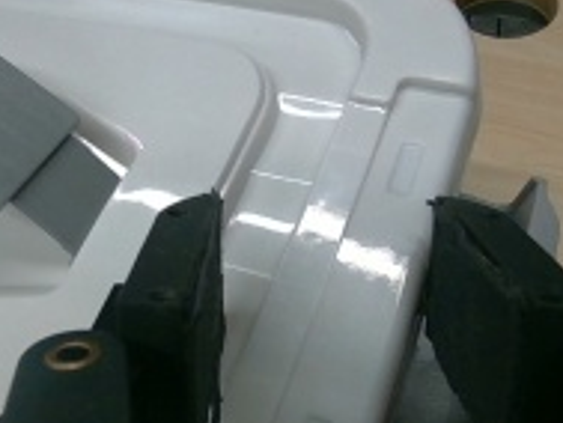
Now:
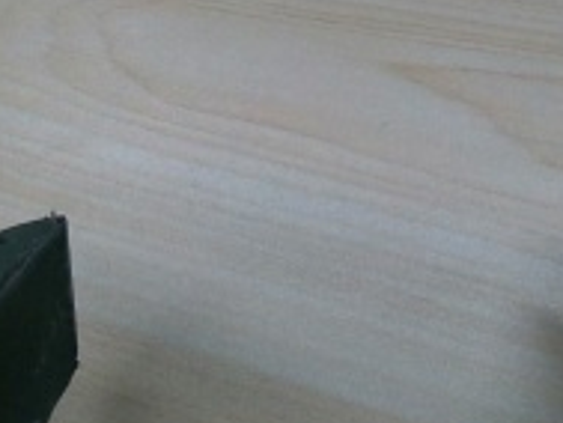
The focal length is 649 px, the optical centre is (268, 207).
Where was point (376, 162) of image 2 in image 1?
out of view
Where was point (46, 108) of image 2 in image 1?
out of view
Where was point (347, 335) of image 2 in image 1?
out of view
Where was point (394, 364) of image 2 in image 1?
out of view
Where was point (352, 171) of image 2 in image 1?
out of view
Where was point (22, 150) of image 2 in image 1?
out of view
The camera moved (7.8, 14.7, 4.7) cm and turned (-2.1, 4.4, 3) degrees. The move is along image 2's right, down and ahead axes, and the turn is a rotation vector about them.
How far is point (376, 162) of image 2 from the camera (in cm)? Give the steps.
In image 1: out of view, so can't triangulate
Depth by eye ≈ 12.7 cm
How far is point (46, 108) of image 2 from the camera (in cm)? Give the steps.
In image 1: out of view, so can't triangulate
Depth by eye ≈ 14.3 cm
